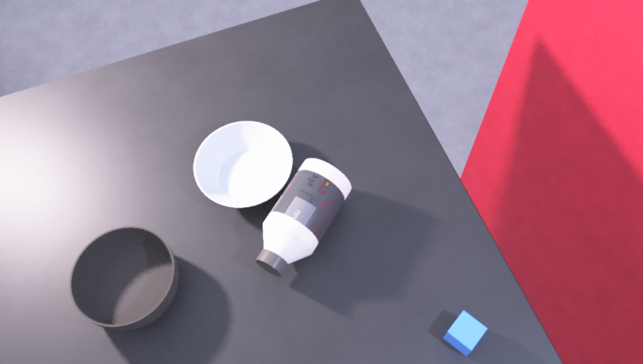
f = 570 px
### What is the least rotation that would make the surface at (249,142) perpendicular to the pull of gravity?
about 48 deg

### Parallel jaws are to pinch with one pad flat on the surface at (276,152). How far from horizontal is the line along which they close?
about 41 deg

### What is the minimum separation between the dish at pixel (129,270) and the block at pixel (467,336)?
about 0.27 m

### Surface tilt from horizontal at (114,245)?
about 75 deg

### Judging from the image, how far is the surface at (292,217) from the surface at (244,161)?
about 0.12 m

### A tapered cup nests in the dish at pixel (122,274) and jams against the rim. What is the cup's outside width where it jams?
about 0.10 m

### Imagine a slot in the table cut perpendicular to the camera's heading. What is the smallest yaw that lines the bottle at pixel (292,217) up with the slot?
about 60 deg

